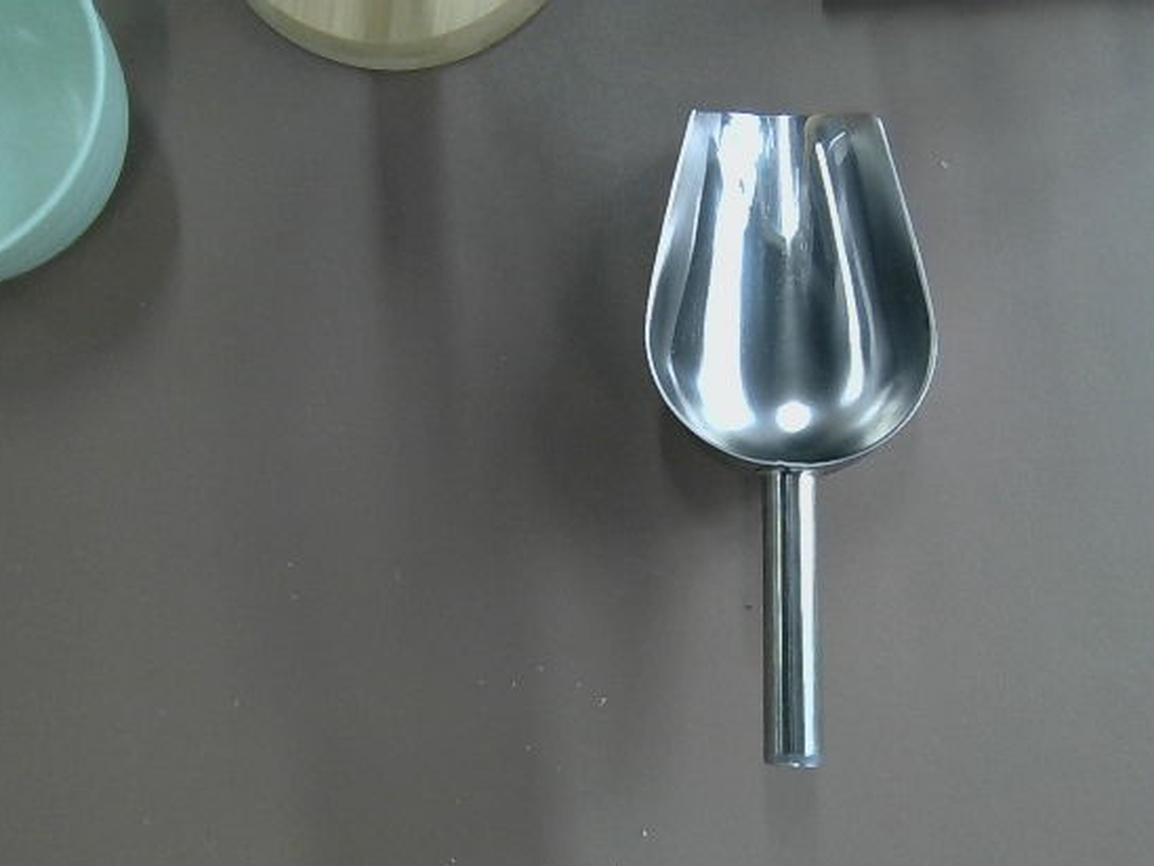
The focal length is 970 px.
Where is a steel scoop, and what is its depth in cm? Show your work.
Location: (793, 379)
Edges: (791, 116), (791, 766)
Size in pixels = 766 - 116 = 650 px
True size ≈ 23.4 cm
Distance = focal length · true size / size in pixels = 970 · 23.4 / 650 = 34.9 cm
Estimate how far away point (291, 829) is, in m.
0.355
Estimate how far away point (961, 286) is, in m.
0.368
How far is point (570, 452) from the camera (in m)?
0.365
